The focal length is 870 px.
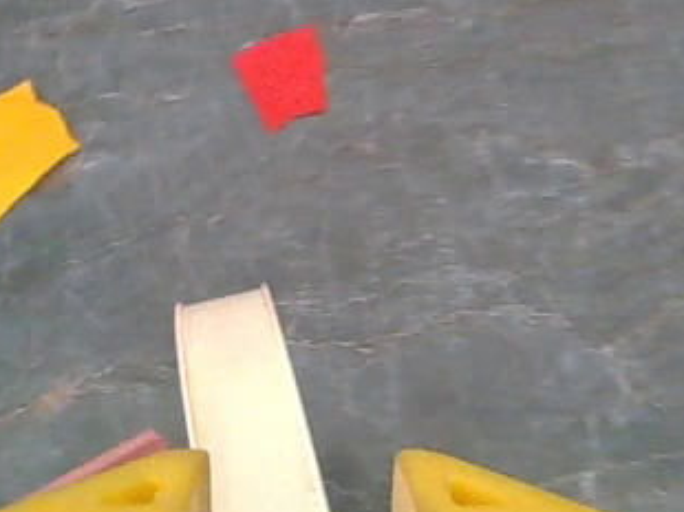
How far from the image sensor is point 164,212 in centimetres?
36.1

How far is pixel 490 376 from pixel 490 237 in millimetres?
54

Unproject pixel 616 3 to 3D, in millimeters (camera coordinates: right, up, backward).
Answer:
(119, 109, -368)

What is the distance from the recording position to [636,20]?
0.363 m

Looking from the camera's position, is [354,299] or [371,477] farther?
[354,299]

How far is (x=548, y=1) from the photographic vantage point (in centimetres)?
37.5

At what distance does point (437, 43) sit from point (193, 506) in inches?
12.62

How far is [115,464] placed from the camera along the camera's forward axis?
1.049ft

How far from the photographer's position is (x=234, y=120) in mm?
375

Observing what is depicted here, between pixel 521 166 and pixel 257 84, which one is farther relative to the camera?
pixel 257 84

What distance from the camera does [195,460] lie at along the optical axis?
0.297 feet

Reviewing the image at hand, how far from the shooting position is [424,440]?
306mm

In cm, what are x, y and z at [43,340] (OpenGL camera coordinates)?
(-12.0, -3.4, -34.5)

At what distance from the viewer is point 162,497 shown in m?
0.081

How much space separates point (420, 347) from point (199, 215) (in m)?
0.108

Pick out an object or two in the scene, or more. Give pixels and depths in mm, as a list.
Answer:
- white brush (257, 462): 164 mm

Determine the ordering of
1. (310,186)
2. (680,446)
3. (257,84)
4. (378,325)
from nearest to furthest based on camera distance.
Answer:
1. (680,446)
2. (378,325)
3. (310,186)
4. (257,84)

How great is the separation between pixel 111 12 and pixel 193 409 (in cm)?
30.1
